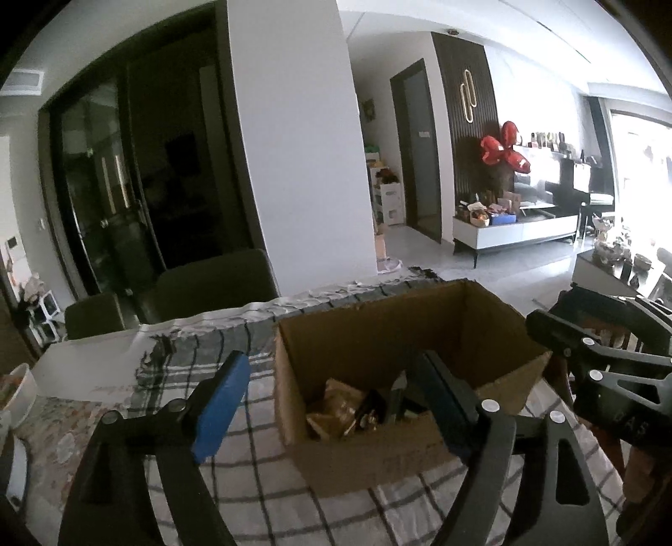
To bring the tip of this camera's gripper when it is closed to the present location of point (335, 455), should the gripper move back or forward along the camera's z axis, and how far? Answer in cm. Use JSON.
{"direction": "forward", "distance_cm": 1.9}

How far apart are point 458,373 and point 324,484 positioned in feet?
0.804

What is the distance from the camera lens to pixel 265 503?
0.677 feet

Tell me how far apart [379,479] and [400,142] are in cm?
354.3

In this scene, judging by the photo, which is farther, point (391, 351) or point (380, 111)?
point (380, 111)

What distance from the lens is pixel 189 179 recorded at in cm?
126.2

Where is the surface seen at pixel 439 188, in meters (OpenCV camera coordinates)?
(1.150, -1.054, 2.495)

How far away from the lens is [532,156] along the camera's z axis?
1987mm

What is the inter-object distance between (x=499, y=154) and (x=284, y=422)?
2714 mm

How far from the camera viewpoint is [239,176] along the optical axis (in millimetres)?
1143

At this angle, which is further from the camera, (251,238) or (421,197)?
(421,197)

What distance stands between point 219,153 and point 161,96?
59.4 centimetres

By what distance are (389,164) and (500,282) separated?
2.472 metres

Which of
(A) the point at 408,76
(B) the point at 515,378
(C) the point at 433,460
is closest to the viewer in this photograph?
(B) the point at 515,378

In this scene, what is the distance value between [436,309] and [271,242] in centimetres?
116.2

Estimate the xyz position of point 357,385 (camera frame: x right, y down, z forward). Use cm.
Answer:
(3.2, 13.1, 32.1)

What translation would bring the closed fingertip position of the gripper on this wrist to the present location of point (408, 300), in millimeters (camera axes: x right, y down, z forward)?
(83, -18, 146)

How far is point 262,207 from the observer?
4.060ft

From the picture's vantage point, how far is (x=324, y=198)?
1.281 metres

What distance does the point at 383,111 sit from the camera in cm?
308.1

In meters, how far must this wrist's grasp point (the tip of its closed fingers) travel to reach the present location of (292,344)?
0.154

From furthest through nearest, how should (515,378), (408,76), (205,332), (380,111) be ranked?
(380,111) → (408,76) → (205,332) → (515,378)

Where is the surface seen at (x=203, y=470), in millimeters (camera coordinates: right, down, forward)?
(-169, 241, 241)

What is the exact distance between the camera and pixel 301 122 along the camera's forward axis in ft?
3.555

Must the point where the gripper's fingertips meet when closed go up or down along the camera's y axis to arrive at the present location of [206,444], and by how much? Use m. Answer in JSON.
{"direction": "down", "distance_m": 0.017}

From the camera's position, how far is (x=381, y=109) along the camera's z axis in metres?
3.117

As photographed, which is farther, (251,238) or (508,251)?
(508,251)
